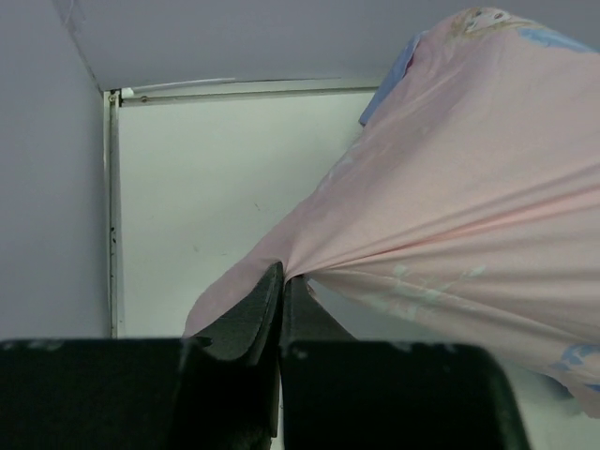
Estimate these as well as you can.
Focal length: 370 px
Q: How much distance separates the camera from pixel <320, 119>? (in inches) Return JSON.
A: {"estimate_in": 24.3}
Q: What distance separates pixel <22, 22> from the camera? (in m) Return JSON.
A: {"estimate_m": 0.370}
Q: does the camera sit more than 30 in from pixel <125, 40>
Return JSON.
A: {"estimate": false}
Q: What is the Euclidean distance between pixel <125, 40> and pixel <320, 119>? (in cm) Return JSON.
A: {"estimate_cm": 30.8}
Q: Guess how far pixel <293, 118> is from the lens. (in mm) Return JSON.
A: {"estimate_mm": 611}
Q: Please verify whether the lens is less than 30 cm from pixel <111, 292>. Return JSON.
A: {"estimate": false}
